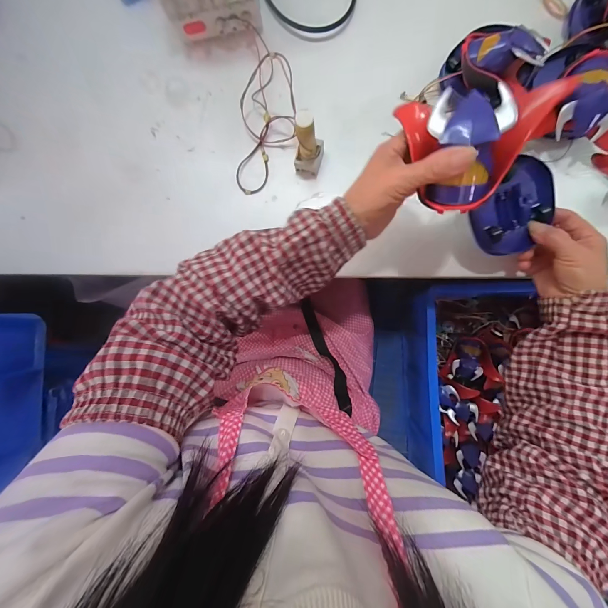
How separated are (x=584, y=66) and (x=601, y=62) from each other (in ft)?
0.049

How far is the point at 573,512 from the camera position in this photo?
26.5 centimetres

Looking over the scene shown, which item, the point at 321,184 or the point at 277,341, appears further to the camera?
the point at 277,341

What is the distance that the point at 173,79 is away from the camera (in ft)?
1.428

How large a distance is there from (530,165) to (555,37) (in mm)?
240

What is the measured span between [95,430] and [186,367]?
70 mm

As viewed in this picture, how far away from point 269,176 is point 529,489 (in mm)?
491

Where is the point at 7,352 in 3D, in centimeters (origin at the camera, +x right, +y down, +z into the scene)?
(-41.1, 6.8, 38.4)

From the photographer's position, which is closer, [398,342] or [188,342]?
[188,342]

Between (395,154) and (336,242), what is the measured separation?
3.79 inches

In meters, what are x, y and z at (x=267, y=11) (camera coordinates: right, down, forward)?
(-0.056, -0.447, 0.423)

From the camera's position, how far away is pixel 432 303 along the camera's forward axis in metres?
0.532

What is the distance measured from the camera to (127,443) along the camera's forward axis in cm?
19.0

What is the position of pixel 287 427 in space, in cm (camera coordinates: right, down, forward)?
(-1.7, 12.6, 28.1)

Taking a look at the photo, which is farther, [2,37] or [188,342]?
[2,37]

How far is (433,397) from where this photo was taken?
0.524 m

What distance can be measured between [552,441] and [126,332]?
44.9cm

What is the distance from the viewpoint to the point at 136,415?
0.657ft

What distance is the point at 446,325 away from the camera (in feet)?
2.163

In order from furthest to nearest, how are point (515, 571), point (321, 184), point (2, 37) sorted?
point (2, 37) → point (321, 184) → point (515, 571)

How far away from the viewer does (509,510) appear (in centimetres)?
27.3

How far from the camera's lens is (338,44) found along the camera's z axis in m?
0.409

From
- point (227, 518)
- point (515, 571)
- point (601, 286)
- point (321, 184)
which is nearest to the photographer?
point (227, 518)
